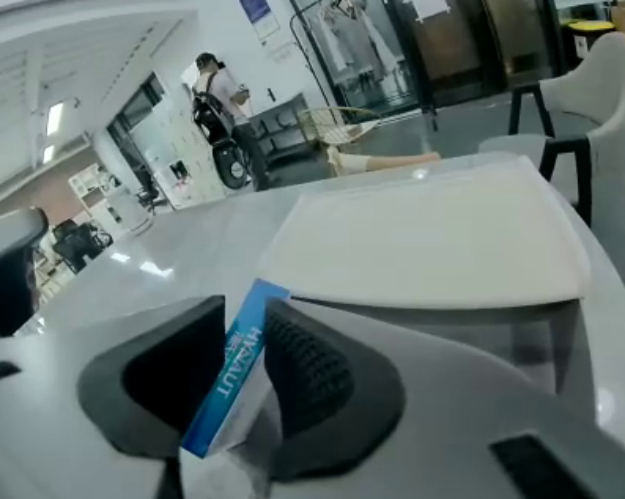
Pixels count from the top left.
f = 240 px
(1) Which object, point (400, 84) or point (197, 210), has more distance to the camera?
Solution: point (400, 84)
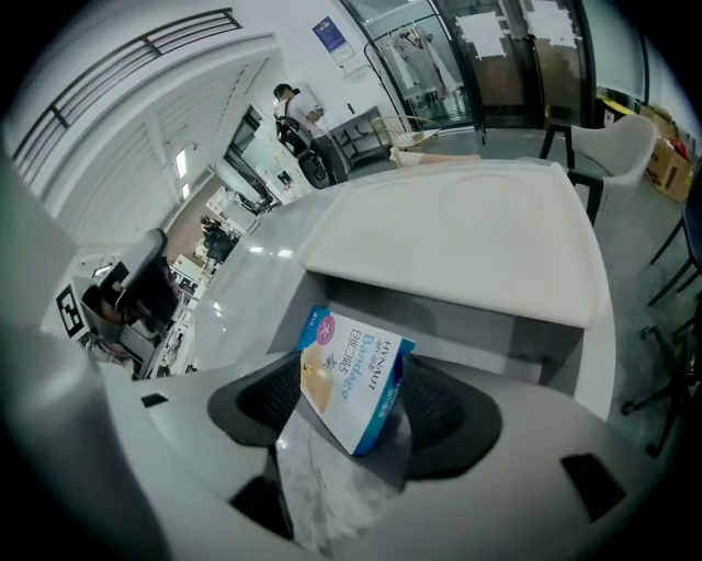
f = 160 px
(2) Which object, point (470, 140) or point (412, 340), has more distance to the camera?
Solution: point (470, 140)
